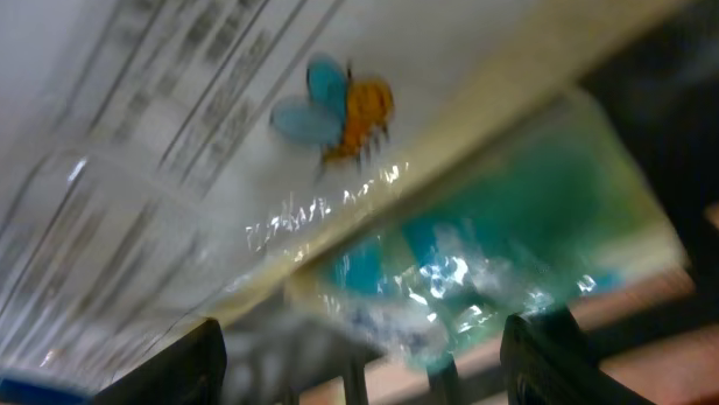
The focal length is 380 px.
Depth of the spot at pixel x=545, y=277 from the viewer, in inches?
3.4 inches
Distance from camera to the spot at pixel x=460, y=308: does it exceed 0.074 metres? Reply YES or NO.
YES
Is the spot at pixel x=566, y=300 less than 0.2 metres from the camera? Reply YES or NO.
YES
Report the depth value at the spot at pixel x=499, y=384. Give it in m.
0.111 metres
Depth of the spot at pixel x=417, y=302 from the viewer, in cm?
9.4 centimetres
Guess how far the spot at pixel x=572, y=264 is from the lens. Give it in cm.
8.4 centimetres
